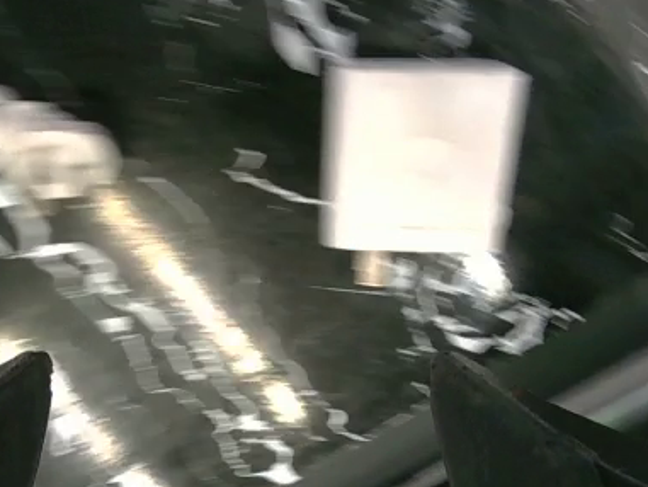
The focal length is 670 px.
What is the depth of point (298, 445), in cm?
28.2
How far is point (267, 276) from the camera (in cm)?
25.3
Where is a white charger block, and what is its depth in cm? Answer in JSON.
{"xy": [419, 131], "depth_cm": 19.8}
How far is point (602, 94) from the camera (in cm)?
21.7
